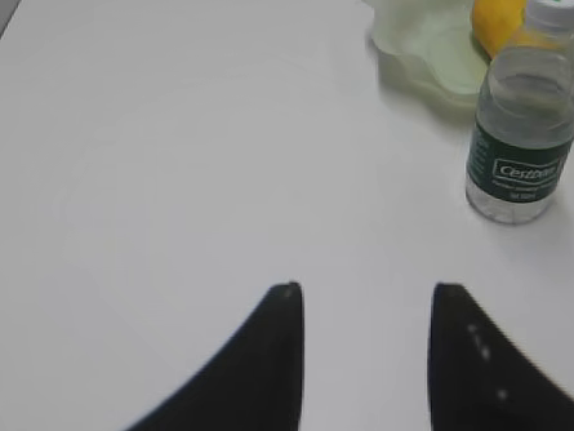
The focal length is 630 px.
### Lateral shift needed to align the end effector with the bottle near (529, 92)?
9.8 cm to the right

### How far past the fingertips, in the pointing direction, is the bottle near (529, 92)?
25.1 cm

